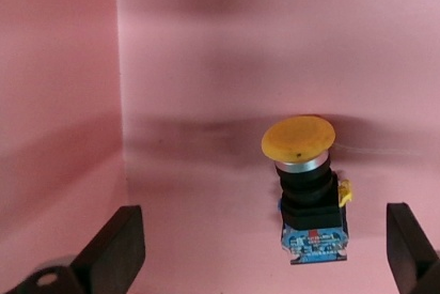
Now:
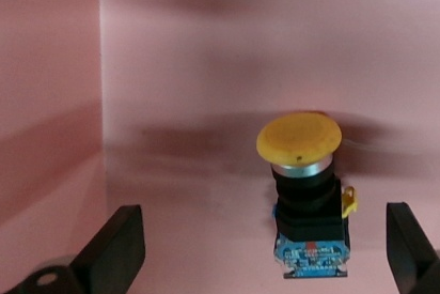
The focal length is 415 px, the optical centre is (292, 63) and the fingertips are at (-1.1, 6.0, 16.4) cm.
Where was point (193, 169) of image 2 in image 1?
[205, 171]
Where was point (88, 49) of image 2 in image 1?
[107, 57]
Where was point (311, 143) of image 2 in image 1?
[309, 142]
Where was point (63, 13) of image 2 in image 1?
[86, 25]
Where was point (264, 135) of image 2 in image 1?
[267, 136]
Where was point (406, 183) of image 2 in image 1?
[396, 172]
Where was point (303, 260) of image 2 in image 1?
[307, 246]
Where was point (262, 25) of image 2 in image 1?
[262, 33]
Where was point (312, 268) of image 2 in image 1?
[315, 254]
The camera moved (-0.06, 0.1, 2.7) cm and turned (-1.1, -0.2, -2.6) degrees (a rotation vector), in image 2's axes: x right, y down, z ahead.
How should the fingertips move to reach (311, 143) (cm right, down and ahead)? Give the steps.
Match in image 1: (309, 142)
Lens distortion: small
With the camera's turn undone = (309, 142) rotated by (1.1, 0.2, 2.6) degrees = (307, 135)
Disparity in y = 135 - 143 = -8 px, too small to triangulate
Depth ~ 18.2 cm
Right of the camera = (x - centre x) * depth / focal length = (311 - 292) * 18.2 / 415 = 0.8 cm
Down from the camera = (y - centre y) * depth / focal length = (143 - 63) * 18.2 / 415 = 3.5 cm
From the fingertips = (right, down, depth) - fingertips = (0.8, 3.5, 18.2) - (-1.1, 6.0, 16.4) = (1.9, -2.5, 1.8) cm
Between the fingers? no
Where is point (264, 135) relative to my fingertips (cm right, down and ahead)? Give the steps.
Match in image 1: (267, 136)
Lens distortion: small
With the camera's turn undone = (267, 136) rotated by (1.1, 0.2, 2.6) degrees = (265, 127)
Disparity in y = 127 - 135 = -8 px, too small to triangulate
Depth ~ 19.3 cm
Right of the camera = (x - centre x) * depth / focal length = (264 - 292) * 19.3 / 415 = -1.3 cm
Down from the camera = (y - centre y) * depth / focal length = (135 - 63) * 19.3 / 415 = 3.3 cm
From the fingertips = (right, down, depth) - fingertips = (-1.3, 3.3, 19.3) - (-1.1, 6.0, 16.4) = (-0.2, -2.7, 2.9) cm
Between the fingers? no
